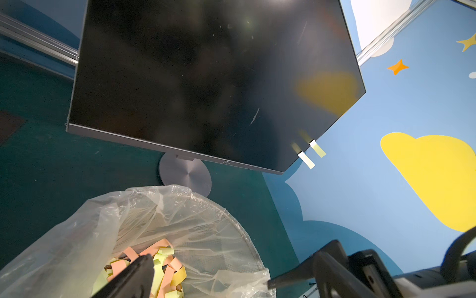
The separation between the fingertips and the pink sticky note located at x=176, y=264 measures 23.0cm.
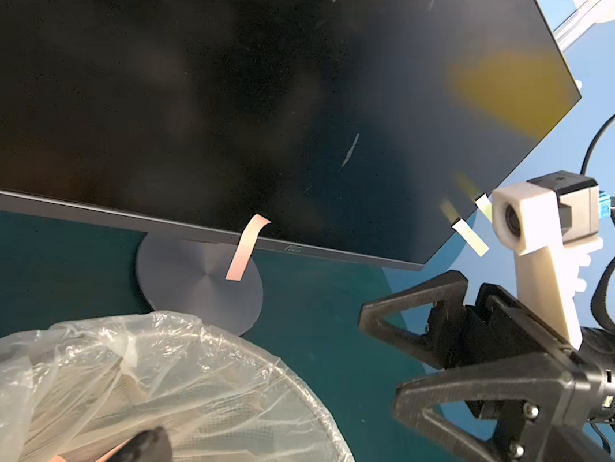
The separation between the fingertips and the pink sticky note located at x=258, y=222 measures 32.6cm.
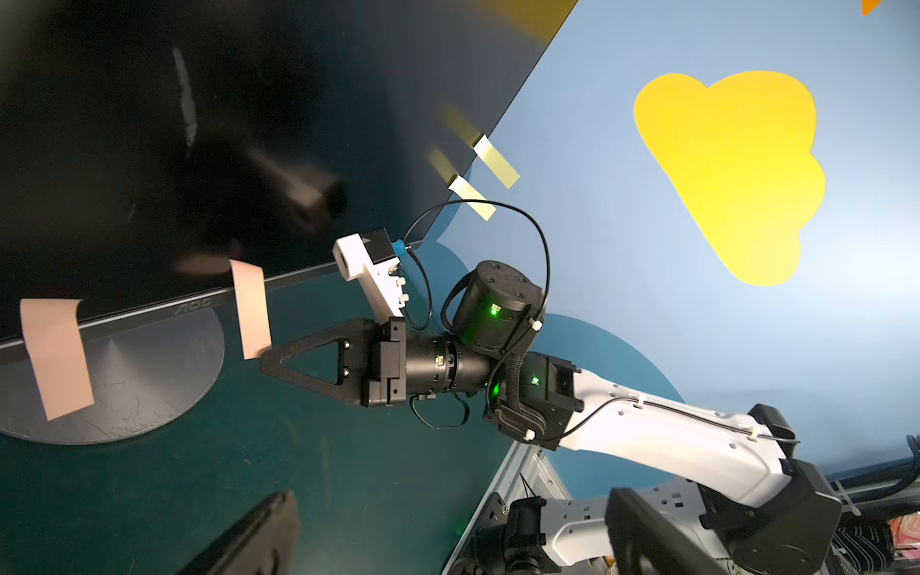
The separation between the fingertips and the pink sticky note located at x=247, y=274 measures 22.5cm.
